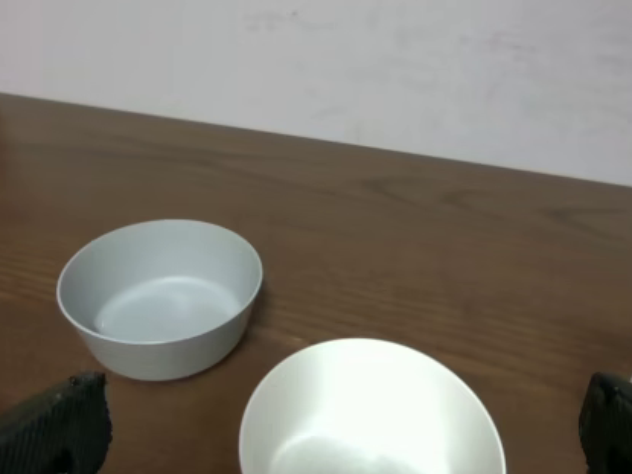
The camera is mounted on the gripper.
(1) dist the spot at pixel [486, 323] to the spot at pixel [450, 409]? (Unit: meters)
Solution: 0.122 m
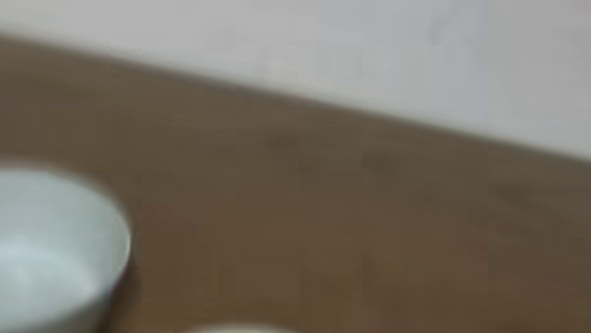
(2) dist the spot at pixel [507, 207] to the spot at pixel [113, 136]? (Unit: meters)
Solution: 0.312 m
